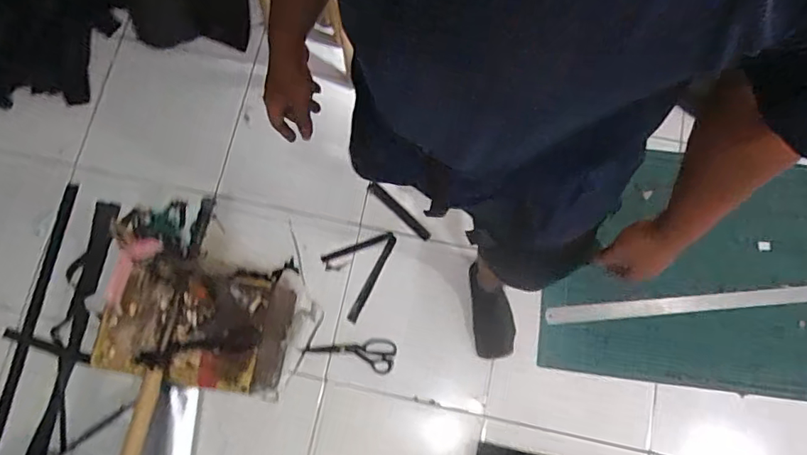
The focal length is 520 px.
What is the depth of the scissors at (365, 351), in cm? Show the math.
Edge pixels: (306, 348), (392, 370)
Physical span parallel to the image plane ≈ 22.2 cm
Span in pixels = √((392 − 306)² + (370 − 348)²) = 89 px
Depth = focal length × physical span ÷ span in pixels = 520 × 22.2 ÷ 89 = 129.7 cm
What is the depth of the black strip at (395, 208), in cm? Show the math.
Edge pixels: (368, 184), (430, 238)
Physical span parallel to the image plane ≈ 21.9 cm
Span in pixels = √((430 − 368)² + (238 − 184)²) = 82 px
Depth = focal length × physical span ÷ span in pixels = 520 × 21.9 ÷ 82 = 138.9 cm
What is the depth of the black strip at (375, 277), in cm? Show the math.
Edge pixels: (392, 234), (351, 322)
Physical span parallel to the image plane ≈ 25.1 cm
Span in pixels = √((392 − 351)² + (322 − 234)²) = 97 px
Depth = focal length × physical span ÷ span in pixels = 520 × 25.1 ÷ 97 = 134.6 cm
